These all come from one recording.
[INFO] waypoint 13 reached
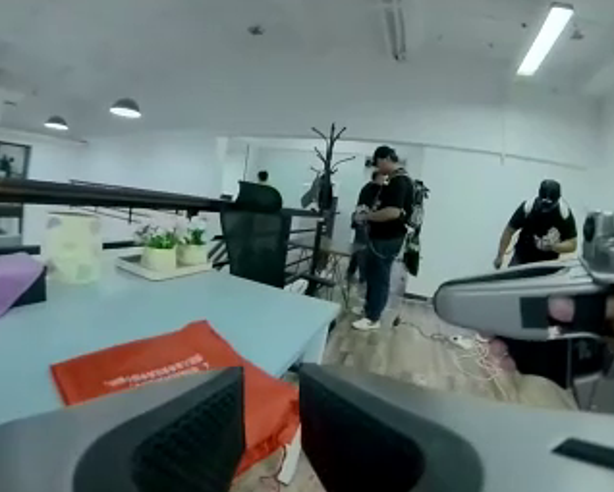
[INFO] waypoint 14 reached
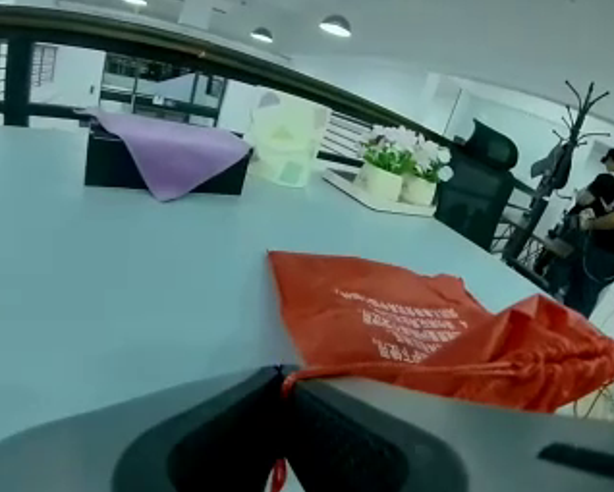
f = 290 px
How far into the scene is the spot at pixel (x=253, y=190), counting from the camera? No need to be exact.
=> 0.5 meters
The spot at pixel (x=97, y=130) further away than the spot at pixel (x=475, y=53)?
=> no
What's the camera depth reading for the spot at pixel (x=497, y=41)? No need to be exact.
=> 2.9 meters
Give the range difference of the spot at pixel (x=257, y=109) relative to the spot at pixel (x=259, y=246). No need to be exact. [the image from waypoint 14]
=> 0.2 meters
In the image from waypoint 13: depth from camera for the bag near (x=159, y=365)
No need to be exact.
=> 0.4 meters
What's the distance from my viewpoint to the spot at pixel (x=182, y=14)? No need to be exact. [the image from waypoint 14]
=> 4.3 meters
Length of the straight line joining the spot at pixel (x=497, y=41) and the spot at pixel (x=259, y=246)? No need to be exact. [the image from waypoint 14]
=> 4.4 meters
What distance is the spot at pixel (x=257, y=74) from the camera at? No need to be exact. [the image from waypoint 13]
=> 4.1 meters
